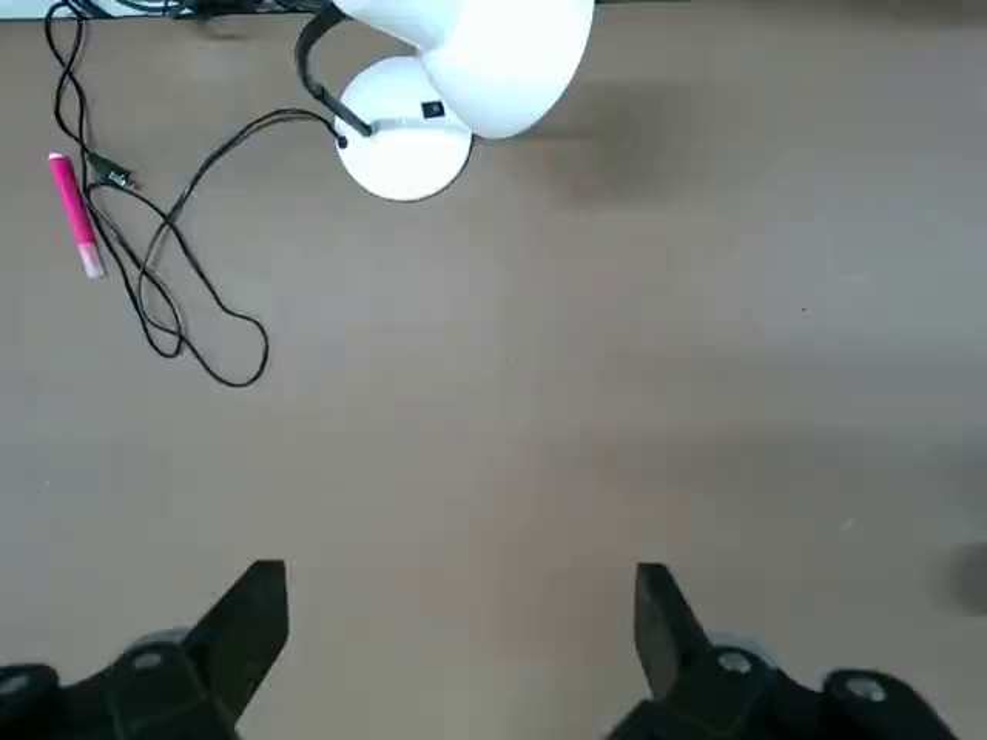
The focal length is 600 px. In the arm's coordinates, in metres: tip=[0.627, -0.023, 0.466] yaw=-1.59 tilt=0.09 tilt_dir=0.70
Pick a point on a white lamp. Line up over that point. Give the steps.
White lamp: at (495, 62)
Going straight down, the gripper lands at: (521, 399)
Error right in the image ≈ -0.005 m
Error up in the image ≈ 0.206 m
Image right, in the arm's axes = (cos(yaw), sin(yaw)) = (cos(-1.59), sin(-1.59)) = (-0.019, -1.000)
Image up, in the arm's axes = (-sin(yaw), cos(yaw)) = (1.000, -0.019)
Move = error right × image right + error up × image up = -0.005 × (-0.019, -1.000) + 0.206 × (1.000, -0.019) = (0.206, 0.001) m
New position = tip + move = (0.627, -0.023) + (0.206, 0.001) = (0.833, -0.022) m
Distance to move = √(0.206² + 0.001²) = 0.206 m
Lined up before moving (within 0.02 m)? 0.206 ≥ 0.02, so no
